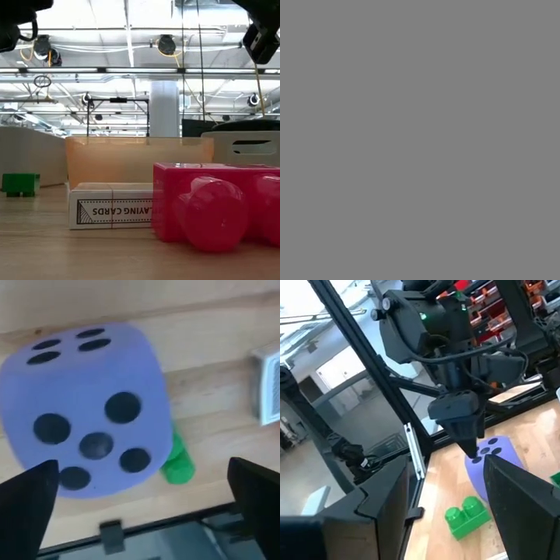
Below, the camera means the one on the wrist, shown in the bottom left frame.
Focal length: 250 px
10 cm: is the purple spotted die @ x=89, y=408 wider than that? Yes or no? No
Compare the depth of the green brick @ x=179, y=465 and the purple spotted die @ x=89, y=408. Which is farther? green brick
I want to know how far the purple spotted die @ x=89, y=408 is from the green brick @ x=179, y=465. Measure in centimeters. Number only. 12.1
